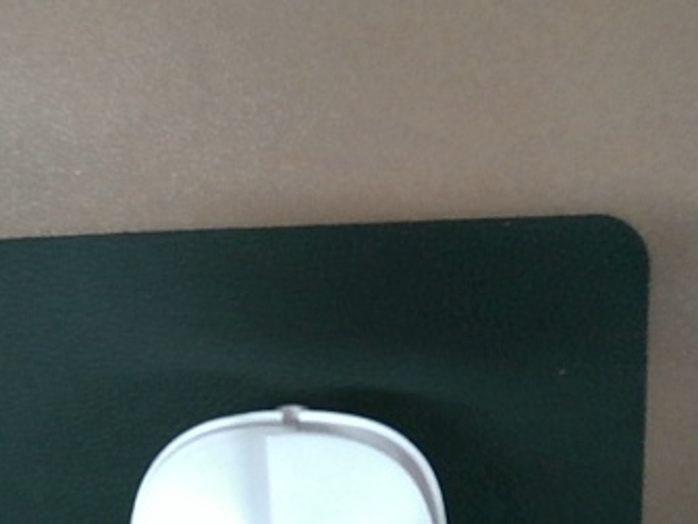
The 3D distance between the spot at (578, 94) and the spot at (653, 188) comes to 1.0 inches.
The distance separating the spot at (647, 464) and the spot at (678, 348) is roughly 1.0 inches.
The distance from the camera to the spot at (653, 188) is 6.6 inches.
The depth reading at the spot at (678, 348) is 6.6 inches.
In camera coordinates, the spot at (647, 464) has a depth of 6.7 inches.
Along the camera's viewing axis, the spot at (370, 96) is 6.5 inches out.
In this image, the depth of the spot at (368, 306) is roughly 6.5 inches.
